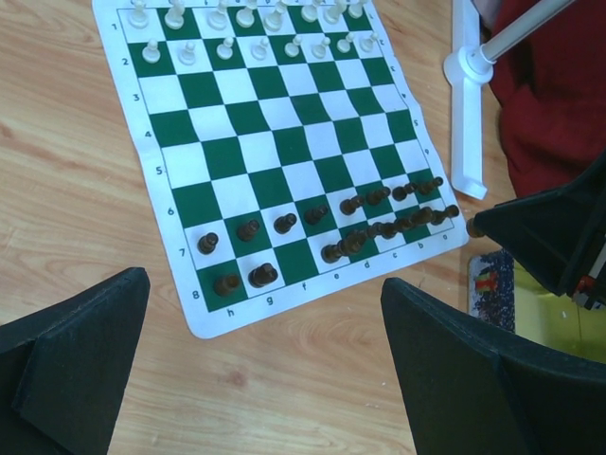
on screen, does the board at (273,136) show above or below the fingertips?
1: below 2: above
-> 2
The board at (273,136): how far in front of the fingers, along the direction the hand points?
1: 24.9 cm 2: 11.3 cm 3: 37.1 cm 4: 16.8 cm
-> 1
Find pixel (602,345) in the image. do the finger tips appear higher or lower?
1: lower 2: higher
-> 2
